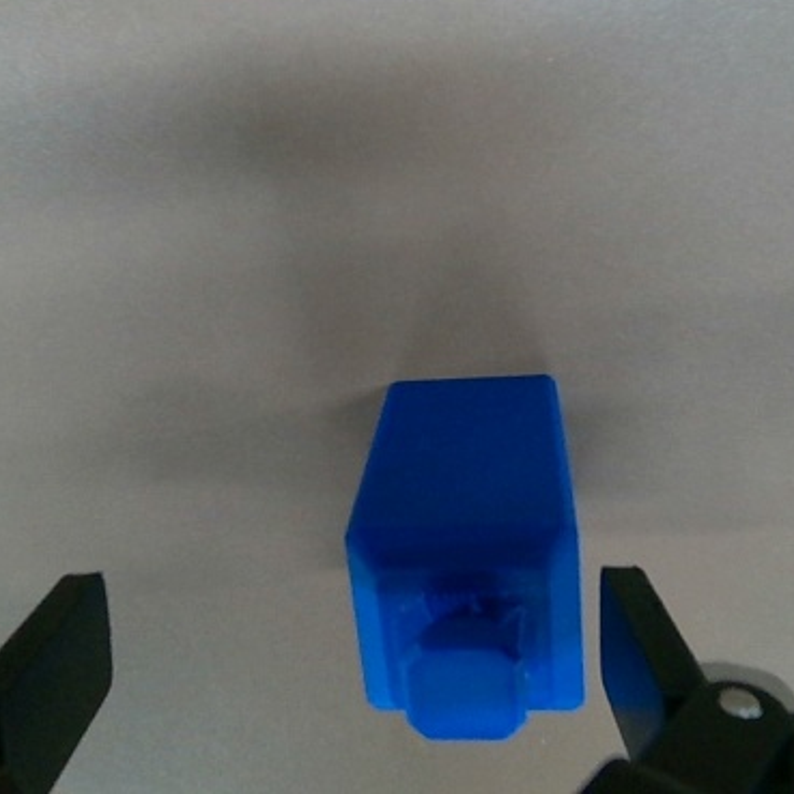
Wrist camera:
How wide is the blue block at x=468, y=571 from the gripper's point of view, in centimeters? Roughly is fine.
Roughly 4 centimeters
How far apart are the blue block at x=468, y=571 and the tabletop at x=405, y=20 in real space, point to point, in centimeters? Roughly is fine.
Roughly 13 centimeters
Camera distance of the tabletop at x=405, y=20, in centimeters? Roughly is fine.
Roughly 20 centimeters
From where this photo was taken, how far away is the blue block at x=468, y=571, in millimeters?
Roughly 154 millimeters
